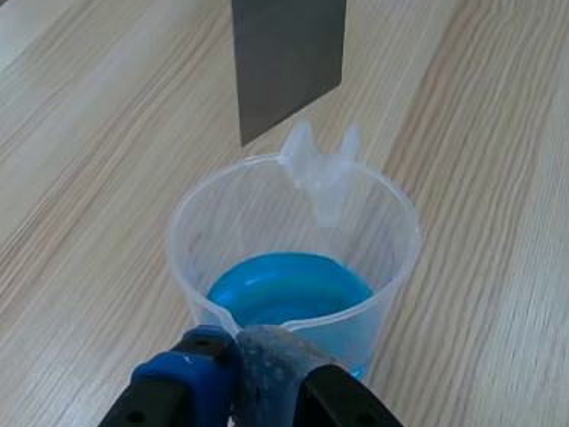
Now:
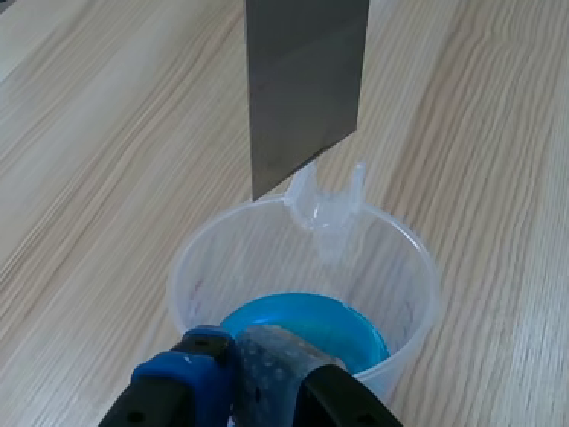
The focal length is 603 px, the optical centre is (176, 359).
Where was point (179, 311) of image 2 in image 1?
[177, 262]
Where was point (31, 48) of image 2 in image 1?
[46, 24]
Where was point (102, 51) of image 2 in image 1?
[115, 27]
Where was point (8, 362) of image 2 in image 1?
[19, 318]
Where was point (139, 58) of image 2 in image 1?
[151, 34]
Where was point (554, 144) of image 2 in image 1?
[553, 115]
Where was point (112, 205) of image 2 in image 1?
[121, 173]
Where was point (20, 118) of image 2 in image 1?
[35, 91]
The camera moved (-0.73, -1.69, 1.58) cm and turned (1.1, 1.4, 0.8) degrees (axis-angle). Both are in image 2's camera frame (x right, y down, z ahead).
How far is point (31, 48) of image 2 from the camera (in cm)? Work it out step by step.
Match in image 1: (46, 24)
Lens distortion: small
Corrected for the turn = (46, 24) rotated by (-1.1, -1.4, -0.8) degrees = (27, 39)
Shift in y = 39 - 48 = -9 px, too small to triangulate
Depth ~ 52.4 cm
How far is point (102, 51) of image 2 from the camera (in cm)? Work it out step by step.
Match in image 1: (115, 27)
Lens distortion: small
Corrected for the turn = (115, 27) rotated by (-1.1, -1.4, -0.8) degrees = (96, 42)
Shift in y = 42 - 51 = -9 px, too small to triangulate
Depth ~ 50.3 cm
